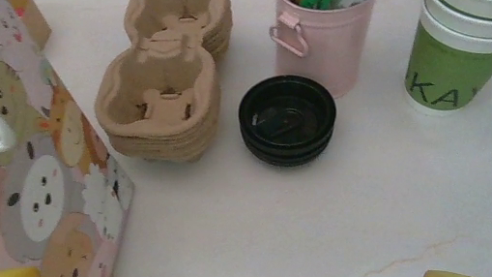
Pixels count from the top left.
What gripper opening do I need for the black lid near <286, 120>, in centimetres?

~9 centimetres

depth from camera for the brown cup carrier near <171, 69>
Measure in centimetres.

~37 centimetres

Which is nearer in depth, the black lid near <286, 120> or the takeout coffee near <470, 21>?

The takeout coffee

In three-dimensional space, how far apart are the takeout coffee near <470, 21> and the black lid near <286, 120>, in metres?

~0.17 metres

